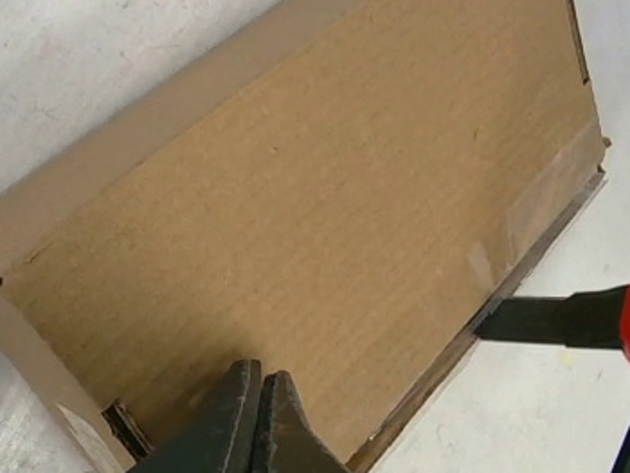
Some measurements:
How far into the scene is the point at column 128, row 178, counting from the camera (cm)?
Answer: 12.9 centimetres.
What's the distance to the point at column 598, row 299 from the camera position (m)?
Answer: 0.186 metres.
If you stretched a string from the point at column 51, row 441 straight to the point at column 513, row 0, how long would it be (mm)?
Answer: 169 millimetres.
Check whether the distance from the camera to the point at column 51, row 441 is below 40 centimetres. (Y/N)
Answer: Y.
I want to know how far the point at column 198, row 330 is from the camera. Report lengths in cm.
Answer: 14.0 centimetres.
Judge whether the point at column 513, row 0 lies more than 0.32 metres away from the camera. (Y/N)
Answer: N.
